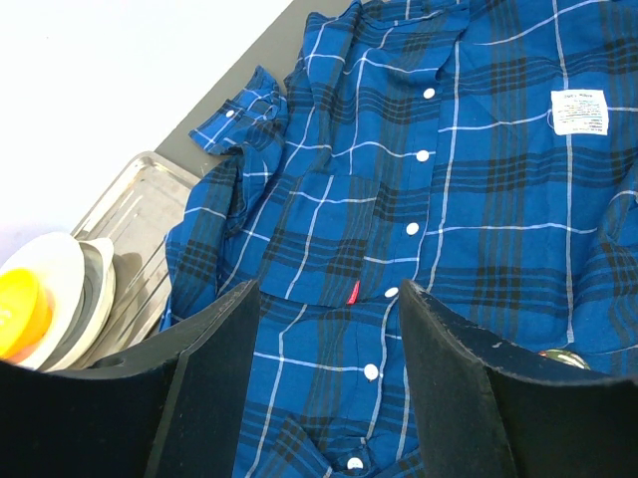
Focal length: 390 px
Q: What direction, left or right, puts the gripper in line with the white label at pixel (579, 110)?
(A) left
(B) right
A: (B) right
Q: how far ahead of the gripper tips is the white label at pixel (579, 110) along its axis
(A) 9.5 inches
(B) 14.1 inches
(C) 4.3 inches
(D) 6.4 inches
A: (A) 9.5 inches
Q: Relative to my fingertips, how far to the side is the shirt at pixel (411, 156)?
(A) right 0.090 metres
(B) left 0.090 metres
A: (A) right 0.090 metres
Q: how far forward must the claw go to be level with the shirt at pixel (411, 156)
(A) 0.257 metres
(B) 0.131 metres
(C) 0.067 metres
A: (A) 0.257 metres
